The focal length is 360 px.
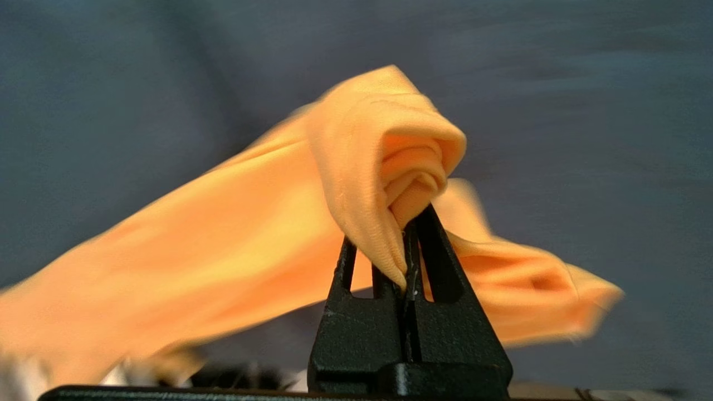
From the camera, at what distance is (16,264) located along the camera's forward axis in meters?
0.34

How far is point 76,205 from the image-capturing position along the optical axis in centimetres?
30.3

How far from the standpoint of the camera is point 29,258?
334 mm

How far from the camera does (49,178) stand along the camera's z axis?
0.995 ft

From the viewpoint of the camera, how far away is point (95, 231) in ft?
1.00

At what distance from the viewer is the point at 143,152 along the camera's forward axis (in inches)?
11.11

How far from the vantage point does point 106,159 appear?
0.29 m

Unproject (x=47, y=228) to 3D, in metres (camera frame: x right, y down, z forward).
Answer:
(-0.278, 0.025, 0.317)

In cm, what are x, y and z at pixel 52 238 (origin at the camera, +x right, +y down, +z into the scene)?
(-27.6, 3.4, 32.0)

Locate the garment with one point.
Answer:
(385, 161)

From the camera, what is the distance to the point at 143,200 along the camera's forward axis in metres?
0.29
